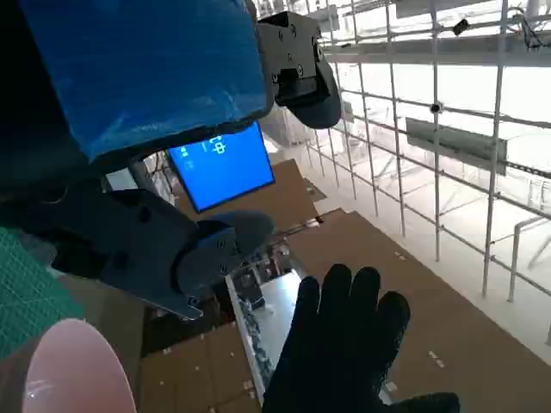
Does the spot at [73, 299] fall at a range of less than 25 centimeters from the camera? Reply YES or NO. NO
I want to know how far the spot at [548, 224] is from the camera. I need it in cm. 288.1 centimeters from the camera.
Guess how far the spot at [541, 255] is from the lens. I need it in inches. 111.9 inches, roughly.
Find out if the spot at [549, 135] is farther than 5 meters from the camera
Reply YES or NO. NO
